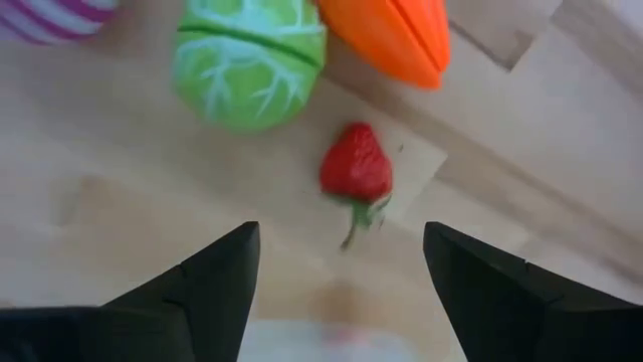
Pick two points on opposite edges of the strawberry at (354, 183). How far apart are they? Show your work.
True span: about 3.3 cm
Edge pixels: (325, 193), (393, 170)
Span in the image = sqrt((393 - 325)^2 + (193 - 170)^2) = 72 px
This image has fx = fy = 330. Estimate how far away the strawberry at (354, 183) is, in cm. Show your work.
Depth = focal length * true span / span in the image = 330 * 3.3 / 72 = 15.1 cm
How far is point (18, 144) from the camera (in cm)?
14.9
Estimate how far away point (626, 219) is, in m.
0.19
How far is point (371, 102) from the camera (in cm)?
14.5
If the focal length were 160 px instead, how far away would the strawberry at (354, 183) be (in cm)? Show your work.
Depth = focal length * true span / span in the image = 160 * 3.3 / 72 = 7.3 cm
